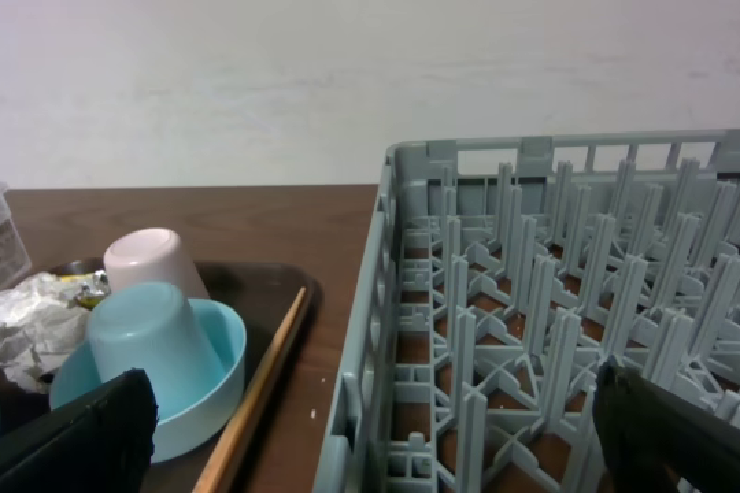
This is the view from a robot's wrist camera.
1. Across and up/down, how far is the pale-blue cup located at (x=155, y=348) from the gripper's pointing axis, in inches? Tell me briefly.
It's 5 inches to the left and 3 inches down.
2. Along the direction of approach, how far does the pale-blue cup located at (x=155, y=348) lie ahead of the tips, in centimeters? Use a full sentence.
The approach-axis offset between the TCP and the pale-blue cup located at (x=155, y=348) is 13 centimeters.
